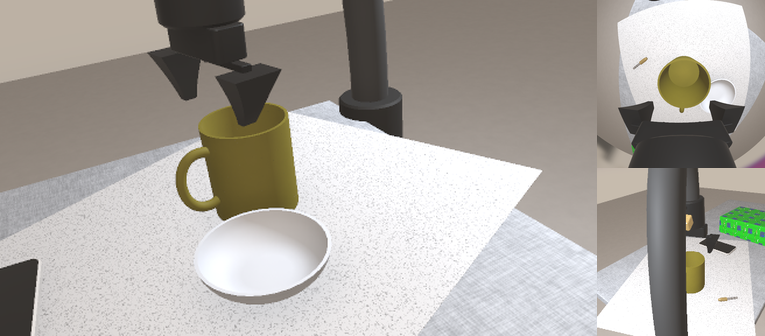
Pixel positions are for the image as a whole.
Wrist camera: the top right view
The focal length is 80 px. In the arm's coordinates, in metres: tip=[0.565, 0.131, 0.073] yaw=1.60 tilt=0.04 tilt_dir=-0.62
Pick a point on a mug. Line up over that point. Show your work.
Mug: at (684, 83)
Spot straight below the gripper: (682, 81)
Error right in the picture ≈ 0.005 m
Error up in the picture ≈ -0.004 m
Picture right, in the arm's axes = (cos(yaw), sin(yaw)) = (cos(1.60), sin(1.60)) = (-0.029, 1.000)
Picture up, in the arm's axes = (-sin(yaw), cos(yaw)) = (-1.000, -0.029)
Move = error right * picture right + error up * picture up = 0.005 * (-0.029, 1.000) + (-0.004) * (-1.000, -0.029) = (0.004, 0.005) m
New position = tip + move = (0.565, 0.131) + (0.004, 0.005) = (0.569, 0.136) m
Length of the move = sqrt(0.004^2 + 0.005^2) = 0.006 m
Lined up before moving (within 0.02 m)? 0.006 < 0.02, so yes
